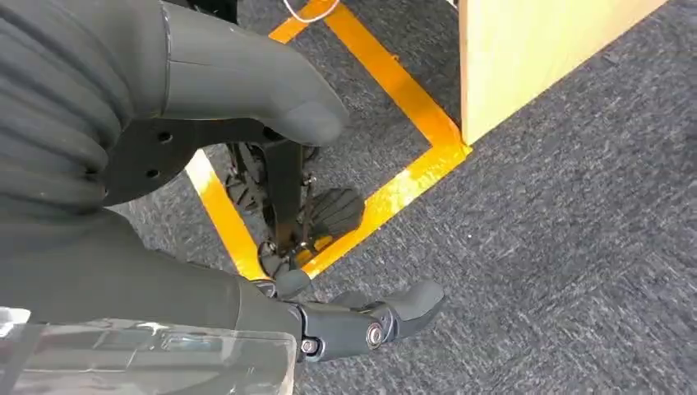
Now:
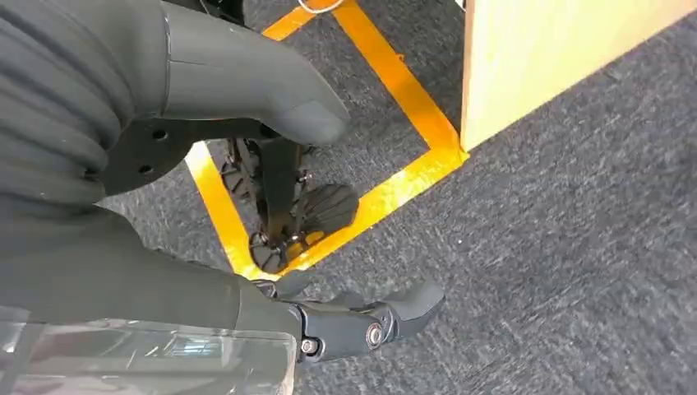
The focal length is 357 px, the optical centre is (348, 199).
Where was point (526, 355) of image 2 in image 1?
[547, 346]
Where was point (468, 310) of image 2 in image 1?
[483, 305]
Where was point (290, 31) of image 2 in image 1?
[284, 41]
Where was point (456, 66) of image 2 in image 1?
[452, 62]
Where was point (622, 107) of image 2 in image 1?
[622, 89]
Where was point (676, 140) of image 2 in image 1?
[679, 117]
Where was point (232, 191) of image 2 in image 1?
[237, 203]
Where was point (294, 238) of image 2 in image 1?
[303, 244]
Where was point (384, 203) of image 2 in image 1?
[390, 203]
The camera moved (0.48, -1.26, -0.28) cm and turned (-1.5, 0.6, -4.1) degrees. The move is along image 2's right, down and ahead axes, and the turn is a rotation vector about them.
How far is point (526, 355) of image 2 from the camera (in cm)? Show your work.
In image 1: (547, 346)
Lens distortion: small
Without the rotation = (547, 346) rotated by (1.5, -0.6, 4.1) degrees = (530, 348)
Shift in y = 348 - 355 = -7 px, too small to triangulate
Estimated depth ≈ 58.3 cm
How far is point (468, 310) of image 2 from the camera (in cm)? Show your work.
In image 1: (483, 305)
Lens distortion: small
Without the rotation = (483, 305) rotated by (1.5, -0.6, 4.1) degrees = (470, 304)
Shift in y = 304 - 310 = -6 px, too small to triangulate
Estimated depth ≈ 62.2 cm
